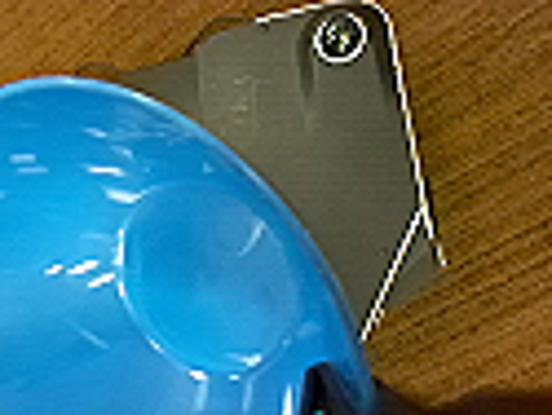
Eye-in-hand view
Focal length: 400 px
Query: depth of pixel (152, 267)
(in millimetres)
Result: 180 mm
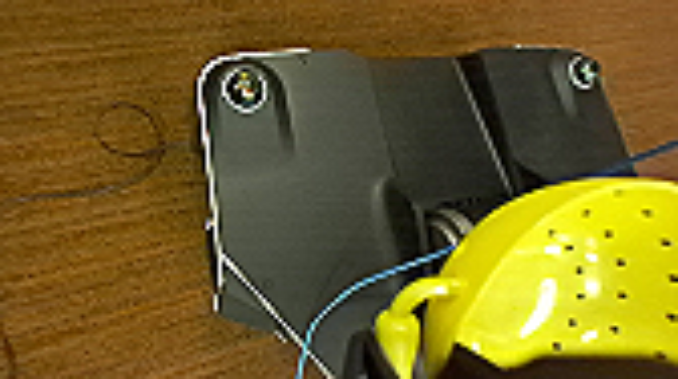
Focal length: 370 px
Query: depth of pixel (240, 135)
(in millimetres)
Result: 430 mm
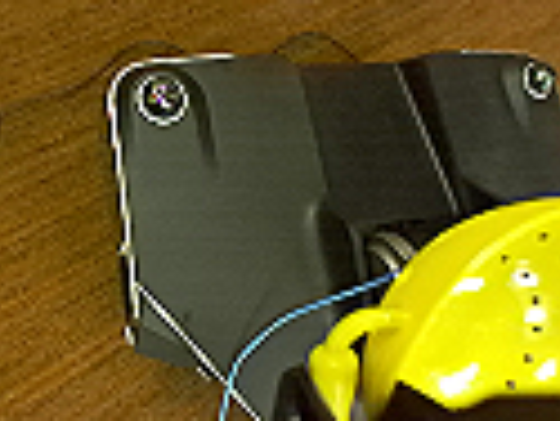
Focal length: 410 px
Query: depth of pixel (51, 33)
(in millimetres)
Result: 688 mm
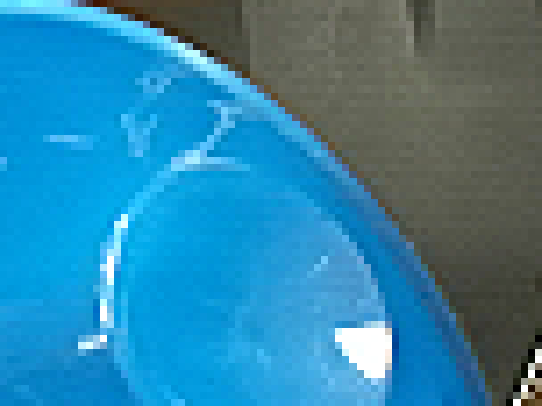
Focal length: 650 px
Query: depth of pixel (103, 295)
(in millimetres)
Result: 194 mm
